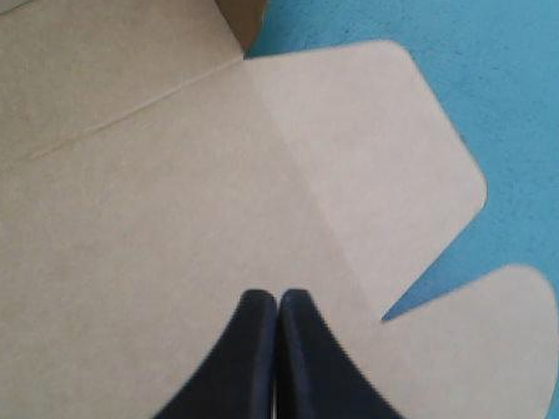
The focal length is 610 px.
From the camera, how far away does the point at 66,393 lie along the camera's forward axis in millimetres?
346

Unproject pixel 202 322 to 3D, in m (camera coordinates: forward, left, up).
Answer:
(0.367, 0.045, -0.066)

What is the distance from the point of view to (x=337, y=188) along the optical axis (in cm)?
41.2

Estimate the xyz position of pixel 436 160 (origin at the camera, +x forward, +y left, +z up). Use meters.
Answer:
(0.431, -0.109, 0.035)

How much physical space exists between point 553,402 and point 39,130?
0.36 m

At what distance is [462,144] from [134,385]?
270 mm

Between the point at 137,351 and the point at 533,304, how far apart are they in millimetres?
247

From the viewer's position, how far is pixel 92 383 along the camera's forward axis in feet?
1.15

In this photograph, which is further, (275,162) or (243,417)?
(275,162)

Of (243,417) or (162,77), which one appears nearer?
(243,417)

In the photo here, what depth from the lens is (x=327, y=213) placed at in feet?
1.33

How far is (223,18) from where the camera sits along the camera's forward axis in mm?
439

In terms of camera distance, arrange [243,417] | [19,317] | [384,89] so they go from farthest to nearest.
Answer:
[384,89] > [19,317] > [243,417]

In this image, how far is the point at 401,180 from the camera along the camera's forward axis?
422 millimetres

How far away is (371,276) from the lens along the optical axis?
0.39 m

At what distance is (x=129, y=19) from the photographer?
0.43 meters

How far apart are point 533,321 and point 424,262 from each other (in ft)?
0.25

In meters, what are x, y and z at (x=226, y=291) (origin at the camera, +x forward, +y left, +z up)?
(0.375, 0.032, -0.049)

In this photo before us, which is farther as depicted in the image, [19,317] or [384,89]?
[384,89]

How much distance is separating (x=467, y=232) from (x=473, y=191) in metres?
0.03

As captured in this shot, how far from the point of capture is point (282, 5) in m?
0.46

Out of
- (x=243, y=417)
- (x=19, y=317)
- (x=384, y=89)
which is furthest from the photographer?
(x=384, y=89)

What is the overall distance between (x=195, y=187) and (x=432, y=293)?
165 millimetres
